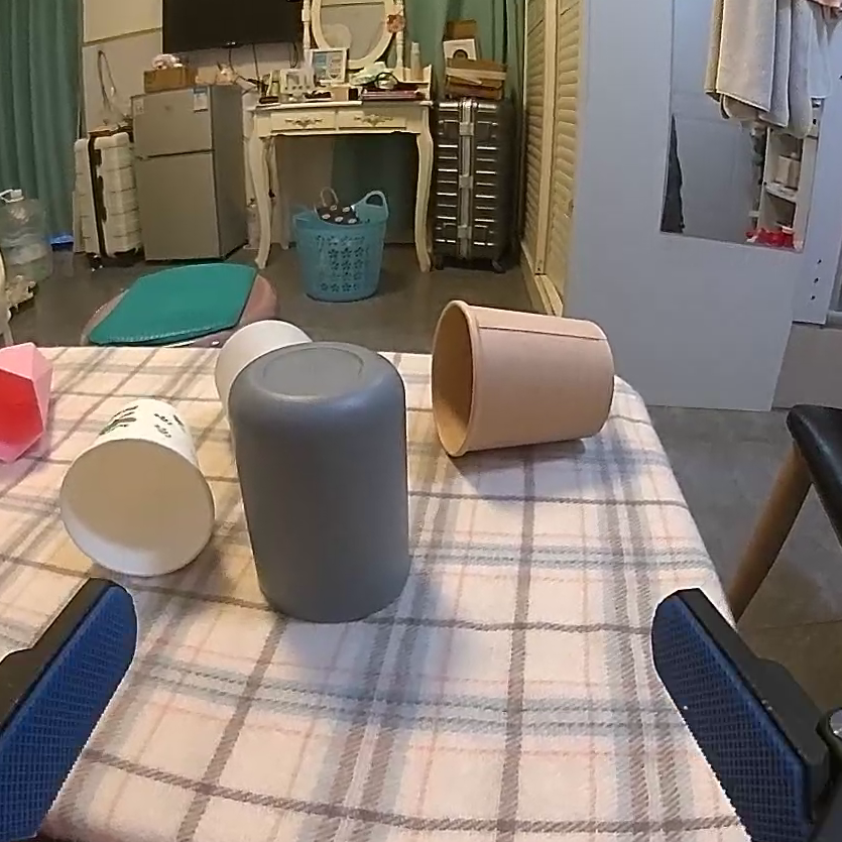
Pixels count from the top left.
the grey cup at pixel x=320, y=482 is the destination; in depth from the camera, the tan cup at pixel x=524, y=378 goes closer
To place the grey cup at pixel x=320, y=482 at the pink faceted cup at pixel x=7, y=403, the robot would have to move it horizontally to the left in the image.
In this photo, the way the pink faceted cup at pixel x=7, y=403 must go, left or right, to reach the tan cup at pixel x=524, y=378 is right.
The horizontal direction the printed white cup at pixel x=141, y=497 must move in the image to reach the tan cup at pixel x=524, y=378 is right.
Pushing the pink faceted cup at pixel x=7, y=403 to the grey cup at pixel x=320, y=482 moves it, in depth from the camera, closer
